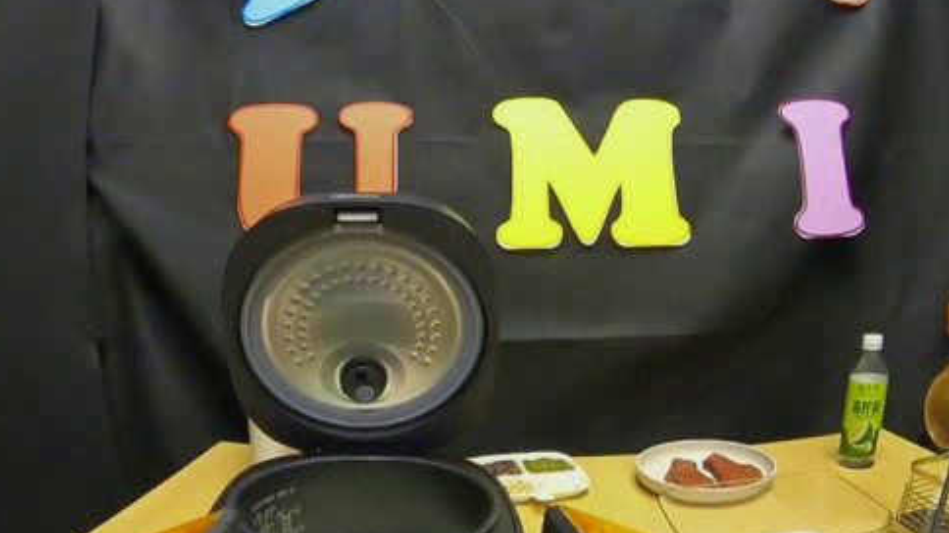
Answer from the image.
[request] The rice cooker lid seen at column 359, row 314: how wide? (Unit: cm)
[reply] Looks like 21.0 centimetres.
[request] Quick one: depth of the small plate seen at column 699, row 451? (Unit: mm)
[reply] The depth is 807 millimetres.
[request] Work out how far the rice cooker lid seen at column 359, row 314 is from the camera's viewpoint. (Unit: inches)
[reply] Approximately 19.4 inches.
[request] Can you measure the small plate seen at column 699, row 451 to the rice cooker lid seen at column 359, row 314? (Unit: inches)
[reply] I get 24.6 inches.
